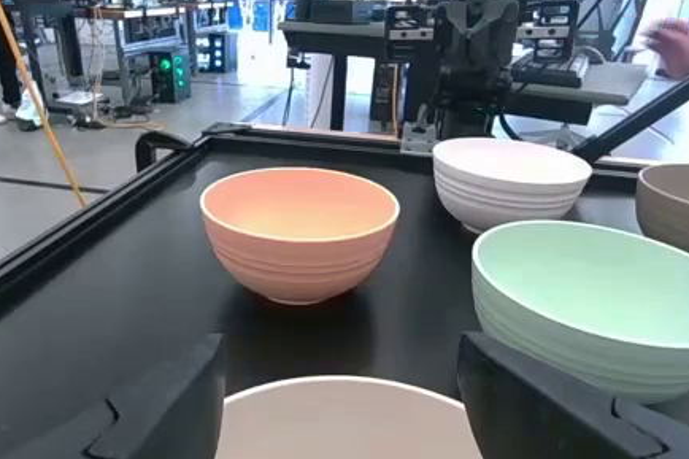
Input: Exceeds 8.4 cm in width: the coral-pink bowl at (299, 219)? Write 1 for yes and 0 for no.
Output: 1
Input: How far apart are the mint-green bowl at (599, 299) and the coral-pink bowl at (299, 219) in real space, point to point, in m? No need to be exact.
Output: 0.24 m
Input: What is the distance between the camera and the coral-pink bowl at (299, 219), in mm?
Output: 449 mm
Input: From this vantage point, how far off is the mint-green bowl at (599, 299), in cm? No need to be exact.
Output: 35 cm
